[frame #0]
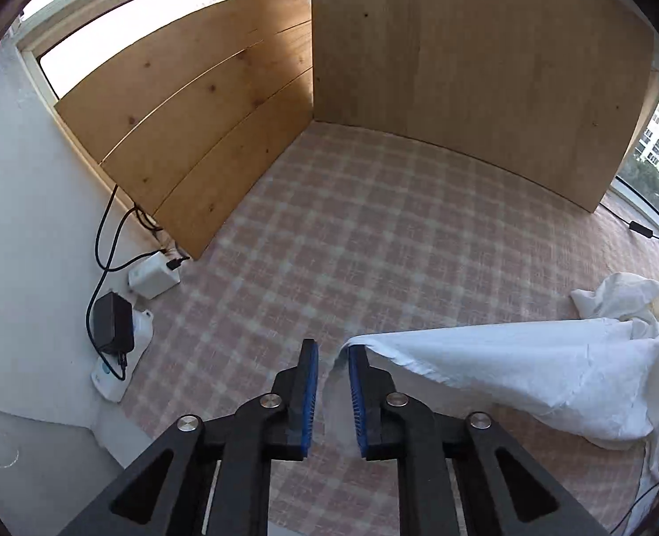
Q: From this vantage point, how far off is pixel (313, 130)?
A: 426mm
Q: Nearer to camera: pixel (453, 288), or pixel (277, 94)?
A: pixel (453, 288)
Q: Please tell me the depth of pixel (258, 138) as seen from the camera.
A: 361mm
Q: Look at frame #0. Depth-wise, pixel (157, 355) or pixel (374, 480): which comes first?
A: pixel (374, 480)
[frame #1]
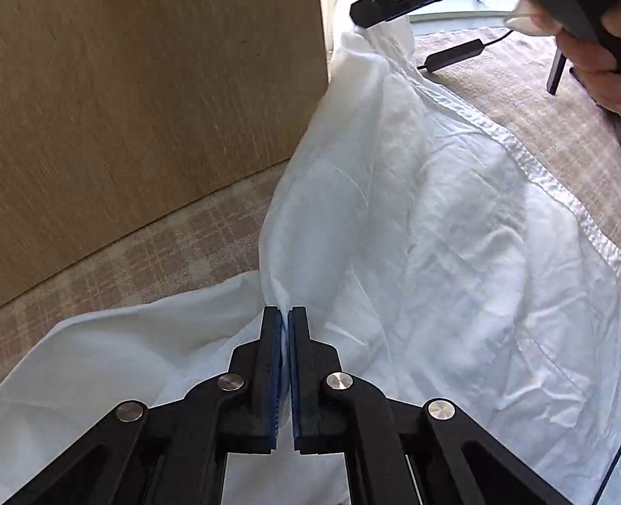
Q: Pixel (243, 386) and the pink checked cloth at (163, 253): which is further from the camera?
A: the pink checked cloth at (163, 253)
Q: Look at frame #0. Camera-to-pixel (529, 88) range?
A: 251mm
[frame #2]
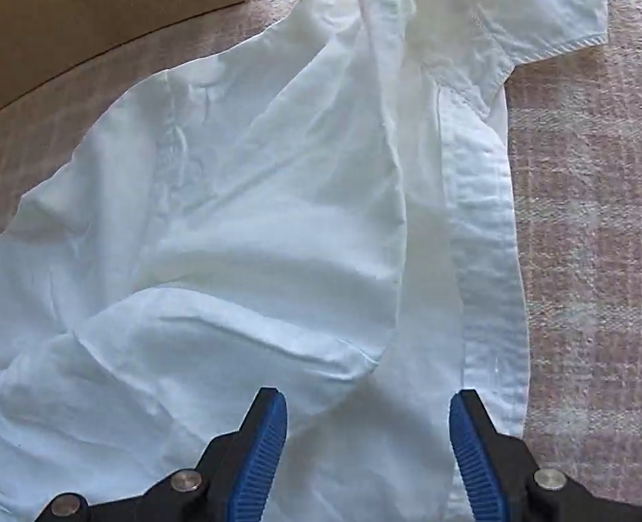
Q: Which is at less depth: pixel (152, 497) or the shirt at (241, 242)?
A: pixel (152, 497)
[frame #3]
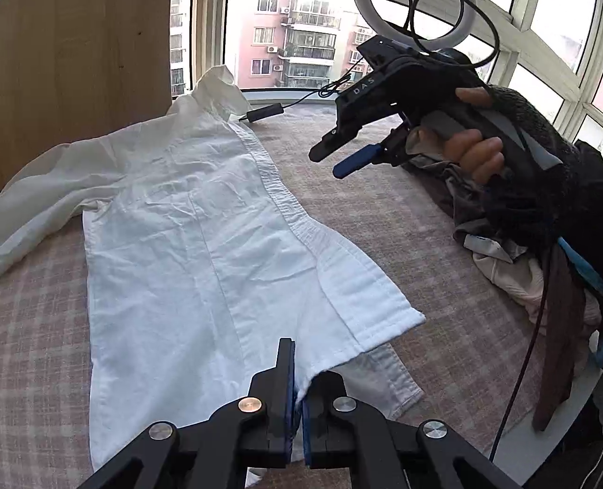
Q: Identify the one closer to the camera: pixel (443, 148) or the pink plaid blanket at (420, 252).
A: pixel (443, 148)
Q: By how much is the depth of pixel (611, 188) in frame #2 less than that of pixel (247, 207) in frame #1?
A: 69mm
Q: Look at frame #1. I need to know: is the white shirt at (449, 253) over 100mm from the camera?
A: yep
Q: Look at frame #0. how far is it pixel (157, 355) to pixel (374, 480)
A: 271mm
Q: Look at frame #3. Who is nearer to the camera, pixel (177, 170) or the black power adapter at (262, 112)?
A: pixel (177, 170)
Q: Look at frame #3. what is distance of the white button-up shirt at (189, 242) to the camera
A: 271mm
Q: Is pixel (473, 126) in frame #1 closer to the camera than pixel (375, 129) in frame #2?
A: nope
